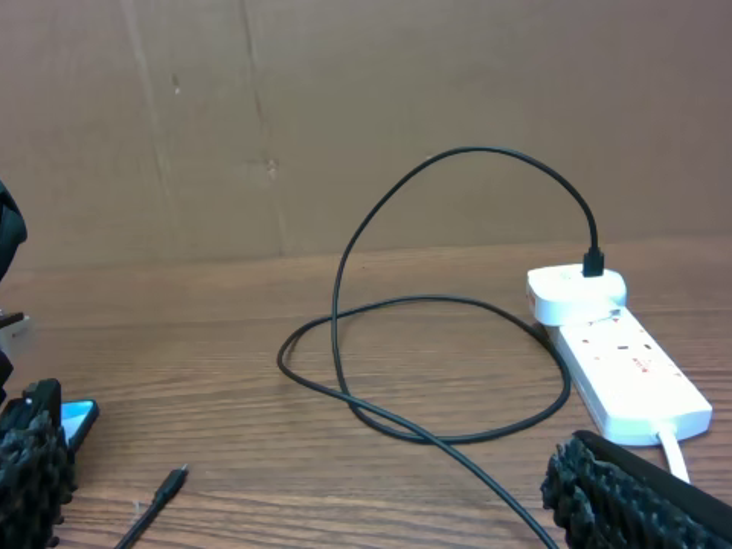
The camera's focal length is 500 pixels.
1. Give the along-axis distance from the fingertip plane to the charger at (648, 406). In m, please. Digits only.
0.171
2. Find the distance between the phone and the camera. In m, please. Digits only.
0.397
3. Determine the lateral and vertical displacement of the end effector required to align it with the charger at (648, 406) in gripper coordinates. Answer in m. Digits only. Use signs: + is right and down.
[0.200, 0.130]
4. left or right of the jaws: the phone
left
